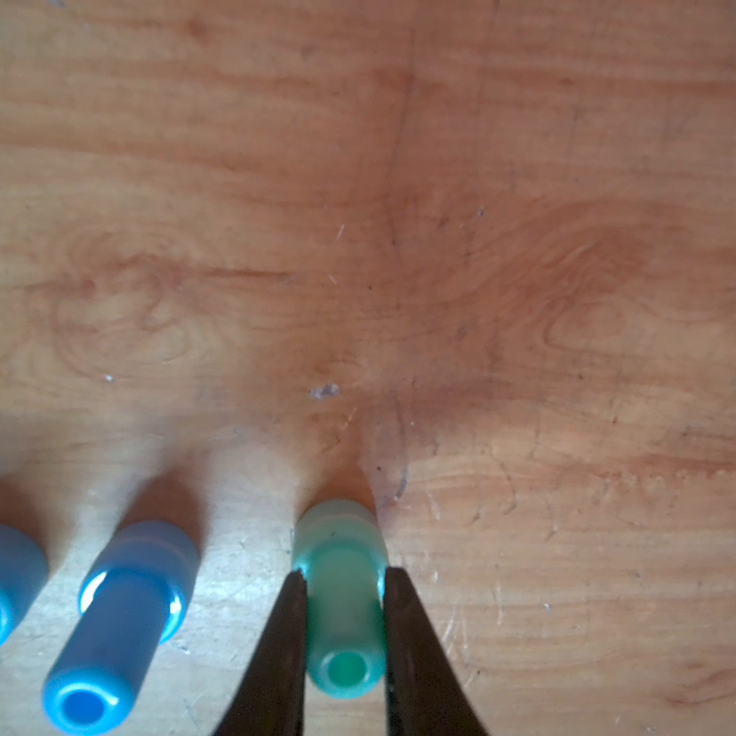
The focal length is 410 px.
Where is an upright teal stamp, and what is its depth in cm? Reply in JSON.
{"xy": [341, 599], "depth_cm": 8.5}
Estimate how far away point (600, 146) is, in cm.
10.5
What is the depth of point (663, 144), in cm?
10.7
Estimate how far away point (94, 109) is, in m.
0.092
